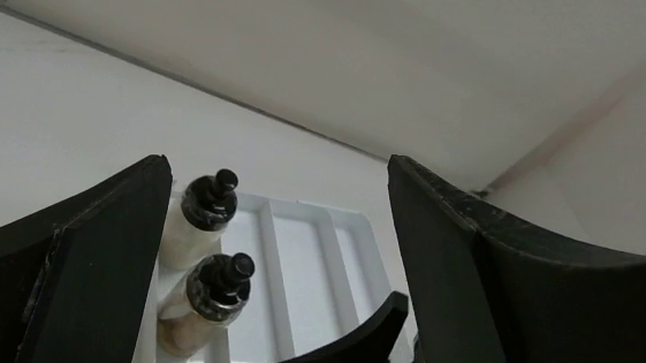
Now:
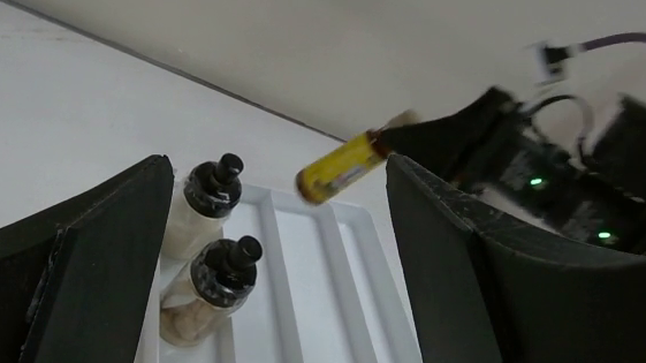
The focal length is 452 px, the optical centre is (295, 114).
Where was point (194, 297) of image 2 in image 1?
[189, 310]
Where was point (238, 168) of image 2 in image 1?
[234, 184]
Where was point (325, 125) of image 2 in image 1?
[326, 129]
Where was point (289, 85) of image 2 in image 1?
[290, 91]
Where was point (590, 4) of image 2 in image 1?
[593, 9]
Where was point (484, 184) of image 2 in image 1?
hidden
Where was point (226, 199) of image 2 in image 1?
[222, 214]
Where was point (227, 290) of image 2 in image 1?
[220, 306]
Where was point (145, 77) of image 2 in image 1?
[147, 86]
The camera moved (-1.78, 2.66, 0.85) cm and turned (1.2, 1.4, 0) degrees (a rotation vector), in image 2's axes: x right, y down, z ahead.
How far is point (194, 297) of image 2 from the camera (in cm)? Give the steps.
Match in image 1: (189, 310)
Lens distortion: small
Without the rotation = (189, 310) rotated by (-1.2, -1.4, 0) degrees = (176, 323)
Shift in y = 323 - 297 = 26 px
Pixels from centre = 323 - 114 = 209 px
Depth = (focal length * move down - pixels from centre * move ahead) / shift = (452 * 2.66 - 209 * 0.85) / 26 = (1202.32 - 177.65) / 26 = 1024.67 / 26 = 39.4 cm
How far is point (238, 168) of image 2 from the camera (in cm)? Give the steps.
Match in image 1: (234, 184)
Lens distortion: small
Without the rotation = (234, 184) rotated by (-1.2, -1.4, 0) degrees = (222, 194)
Shift in y = 194 - 168 = 26 px
Pixels from centre = 194 - 114 = 80 px
Depth = (focal length * move down - pixels from centre * move ahead) / shift = (452 * 2.66 - 80 * 0.85) / 26 = (1202.32 - 68) / 26 = 1134.32 / 26 = 43.6 cm
